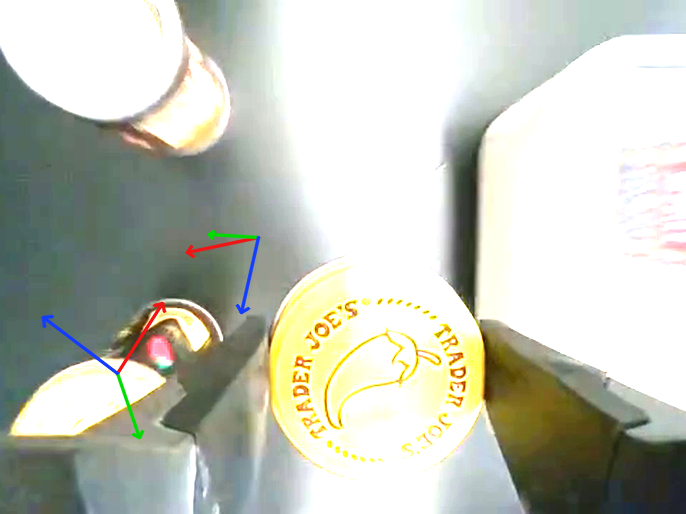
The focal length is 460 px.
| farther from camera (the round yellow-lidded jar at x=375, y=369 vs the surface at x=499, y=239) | the surface at x=499, y=239 |
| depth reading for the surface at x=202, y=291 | 247 mm |
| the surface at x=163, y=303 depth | 240 mm |
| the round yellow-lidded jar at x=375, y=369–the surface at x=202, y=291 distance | 169 mm |
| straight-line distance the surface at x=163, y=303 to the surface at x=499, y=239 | 174 mm |
